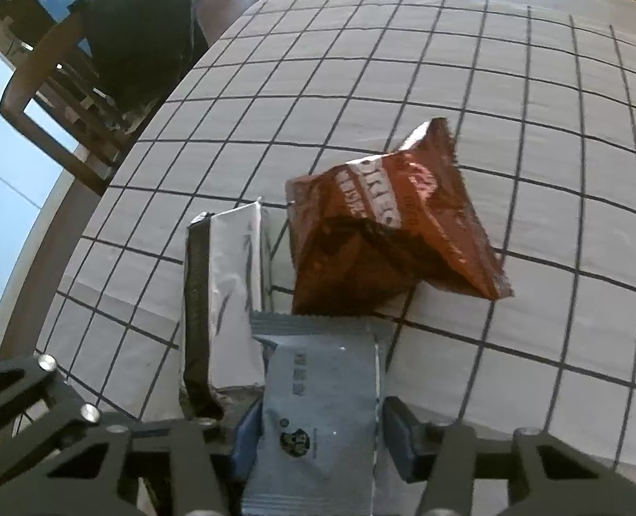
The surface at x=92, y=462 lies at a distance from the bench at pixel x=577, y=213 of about 9.0 inches.
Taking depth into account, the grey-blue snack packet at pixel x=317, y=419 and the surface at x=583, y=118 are 9.4 inches apart.
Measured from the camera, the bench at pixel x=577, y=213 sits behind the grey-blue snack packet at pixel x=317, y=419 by 2.1 inches.
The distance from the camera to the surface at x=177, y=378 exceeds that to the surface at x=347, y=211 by 2.0 inches.
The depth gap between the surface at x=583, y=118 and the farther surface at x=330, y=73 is 3.2 inches.
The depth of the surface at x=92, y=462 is 2.7 inches.
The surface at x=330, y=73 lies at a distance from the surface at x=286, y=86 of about 1.4 inches.
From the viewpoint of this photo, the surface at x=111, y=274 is 10.2 inches away.
